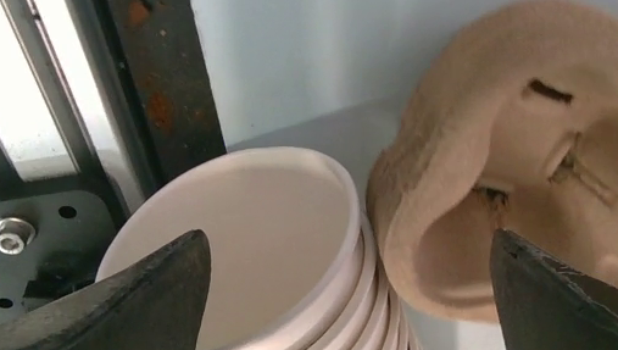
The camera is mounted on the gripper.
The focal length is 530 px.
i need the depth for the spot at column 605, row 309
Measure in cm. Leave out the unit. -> 8.3
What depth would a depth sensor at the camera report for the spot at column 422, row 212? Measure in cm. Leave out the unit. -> 14.5
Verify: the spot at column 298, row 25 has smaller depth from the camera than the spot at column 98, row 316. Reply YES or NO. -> NO
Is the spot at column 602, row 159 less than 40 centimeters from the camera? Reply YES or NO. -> YES
